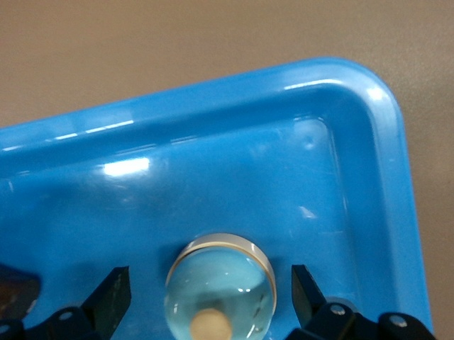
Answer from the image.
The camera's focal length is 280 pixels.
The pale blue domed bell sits 0.031 metres from the gripper's fingertips.
